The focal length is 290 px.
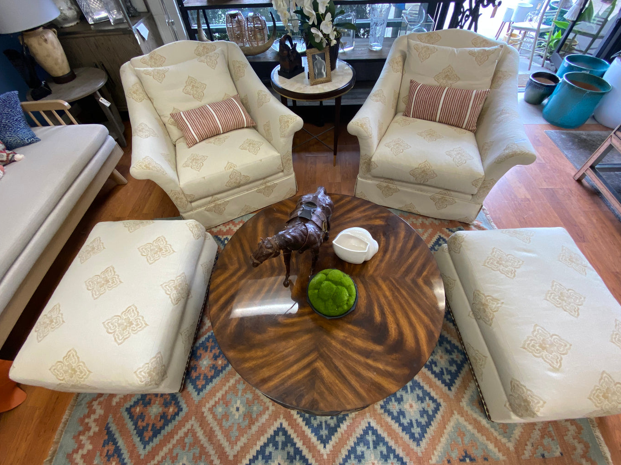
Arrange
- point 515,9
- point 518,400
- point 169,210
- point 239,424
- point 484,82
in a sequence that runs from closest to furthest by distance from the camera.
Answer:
point 518,400 → point 239,424 → point 484,82 → point 169,210 → point 515,9

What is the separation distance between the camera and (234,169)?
5.49 feet

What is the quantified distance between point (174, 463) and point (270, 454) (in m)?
0.39

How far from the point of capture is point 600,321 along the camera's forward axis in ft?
3.45

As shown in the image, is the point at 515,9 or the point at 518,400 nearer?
the point at 518,400

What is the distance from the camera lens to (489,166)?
5.08ft

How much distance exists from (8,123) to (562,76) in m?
4.28

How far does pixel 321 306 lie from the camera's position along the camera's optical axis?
105 centimetres

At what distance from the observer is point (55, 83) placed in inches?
88.4

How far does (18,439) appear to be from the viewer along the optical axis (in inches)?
50.6

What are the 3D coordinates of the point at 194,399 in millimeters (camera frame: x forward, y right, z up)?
(1341, -522, -752)

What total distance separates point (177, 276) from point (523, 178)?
2.40m

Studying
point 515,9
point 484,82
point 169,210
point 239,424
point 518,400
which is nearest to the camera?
point 518,400

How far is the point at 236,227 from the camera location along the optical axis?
1.93 m

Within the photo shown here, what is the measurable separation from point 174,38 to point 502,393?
325 centimetres

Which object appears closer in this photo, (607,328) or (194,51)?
(607,328)

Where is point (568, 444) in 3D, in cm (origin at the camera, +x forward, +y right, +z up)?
(117, 104, -85)

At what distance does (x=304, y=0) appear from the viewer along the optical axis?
151 cm

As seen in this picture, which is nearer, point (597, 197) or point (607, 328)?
point (607, 328)

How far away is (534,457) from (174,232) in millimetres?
1784

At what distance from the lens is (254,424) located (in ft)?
4.16

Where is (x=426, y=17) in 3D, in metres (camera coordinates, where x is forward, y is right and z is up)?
(2.22, 0.90, 1.67)

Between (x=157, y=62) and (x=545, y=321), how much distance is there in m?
2.41
